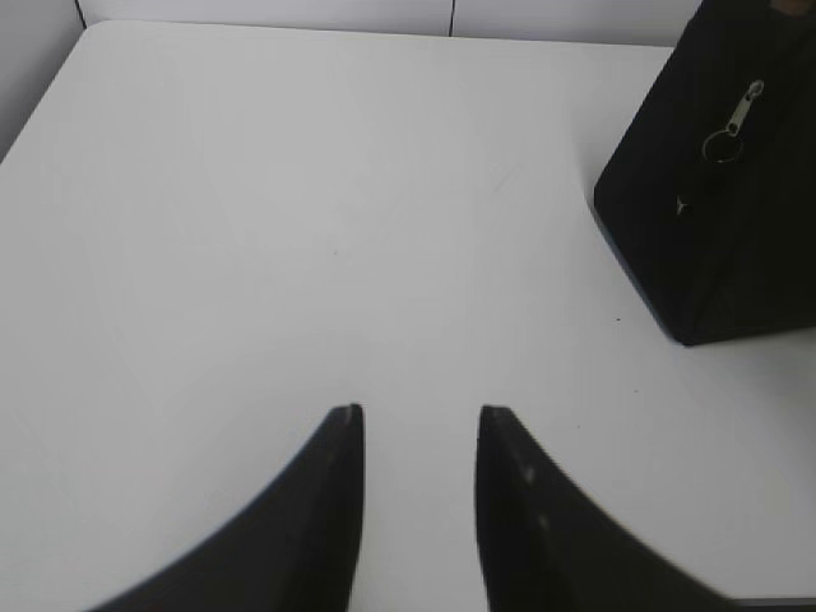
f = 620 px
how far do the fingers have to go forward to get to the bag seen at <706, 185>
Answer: The remaining forward travel before the fingers are even with the bag seen at <706, 185> is 10.2 inches.
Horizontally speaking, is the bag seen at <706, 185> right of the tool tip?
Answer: Yes
